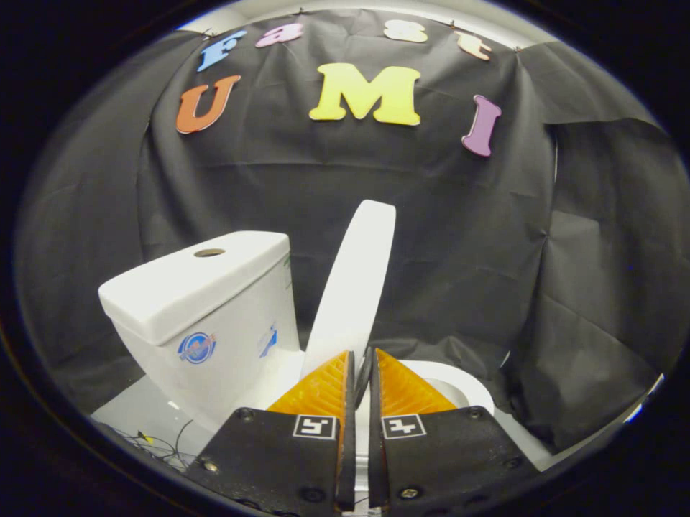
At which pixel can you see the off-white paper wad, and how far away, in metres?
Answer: No off-white paper wad in this image
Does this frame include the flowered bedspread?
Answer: No
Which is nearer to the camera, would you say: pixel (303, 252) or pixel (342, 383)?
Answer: Pixel (342, 383)
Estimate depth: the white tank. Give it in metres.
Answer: 0.203 m
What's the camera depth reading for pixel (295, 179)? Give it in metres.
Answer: 0.813 m
